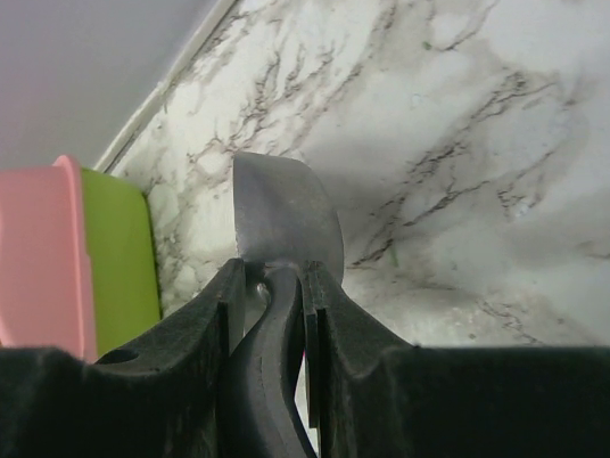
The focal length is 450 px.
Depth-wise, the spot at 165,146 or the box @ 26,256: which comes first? the box @ 26,256
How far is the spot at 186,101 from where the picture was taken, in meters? 0.43 m
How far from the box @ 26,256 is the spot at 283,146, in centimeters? 25 cm
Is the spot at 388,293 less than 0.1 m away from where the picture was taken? no
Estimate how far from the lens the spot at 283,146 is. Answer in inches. 12 in
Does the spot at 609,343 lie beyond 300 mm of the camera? no
